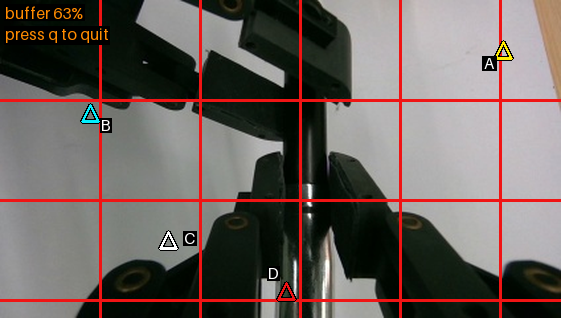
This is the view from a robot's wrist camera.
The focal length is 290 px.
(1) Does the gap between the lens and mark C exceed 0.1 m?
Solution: yes
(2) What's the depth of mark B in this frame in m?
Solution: 0.196 m
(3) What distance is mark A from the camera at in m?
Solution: 0.288 m
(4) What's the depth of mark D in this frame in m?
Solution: 0.084 m
